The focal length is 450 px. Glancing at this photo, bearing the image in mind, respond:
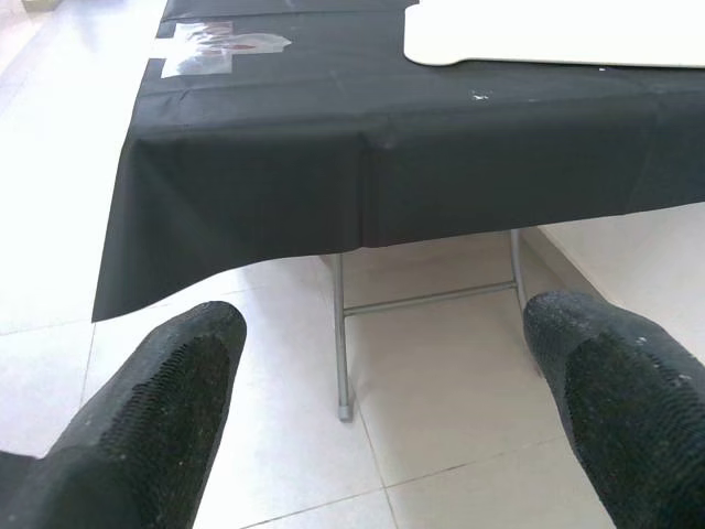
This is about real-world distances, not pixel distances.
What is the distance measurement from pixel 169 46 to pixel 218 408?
0.511 metres

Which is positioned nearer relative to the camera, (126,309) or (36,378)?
(126,309)

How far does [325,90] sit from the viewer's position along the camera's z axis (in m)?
0.391

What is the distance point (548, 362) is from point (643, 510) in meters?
0.030

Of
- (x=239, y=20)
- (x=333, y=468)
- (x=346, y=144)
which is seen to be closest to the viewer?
(x=346, y=144)

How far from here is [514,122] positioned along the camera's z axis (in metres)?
0.354

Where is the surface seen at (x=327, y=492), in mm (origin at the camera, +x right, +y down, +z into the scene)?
(-59, 444, 887)

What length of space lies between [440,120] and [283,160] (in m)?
0.124

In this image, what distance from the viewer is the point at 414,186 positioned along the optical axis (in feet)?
1.168

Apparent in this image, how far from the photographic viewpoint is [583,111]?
0.363 metres

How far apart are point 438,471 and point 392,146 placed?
2.598 ft

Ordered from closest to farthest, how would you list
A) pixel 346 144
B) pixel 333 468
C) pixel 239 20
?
pixel 346 144
pixel 239 20
pixel 333 468

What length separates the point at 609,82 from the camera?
0.389 metres

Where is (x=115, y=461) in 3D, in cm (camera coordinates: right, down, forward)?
(-3.1, 2.5, 5.8)

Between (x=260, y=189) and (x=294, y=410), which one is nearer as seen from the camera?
(x=260, y=189)

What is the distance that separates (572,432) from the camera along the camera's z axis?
81 mm

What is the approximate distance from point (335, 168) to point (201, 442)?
11.33 inches

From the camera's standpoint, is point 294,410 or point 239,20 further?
point 294,410

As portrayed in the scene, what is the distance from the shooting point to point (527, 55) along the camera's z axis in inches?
15.95

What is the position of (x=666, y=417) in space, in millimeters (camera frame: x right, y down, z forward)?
(42, 21, 61)

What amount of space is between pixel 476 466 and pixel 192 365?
98.7 centimetres

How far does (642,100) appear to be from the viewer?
37.1 centimetres

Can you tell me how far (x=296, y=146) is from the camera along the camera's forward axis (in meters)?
0.334
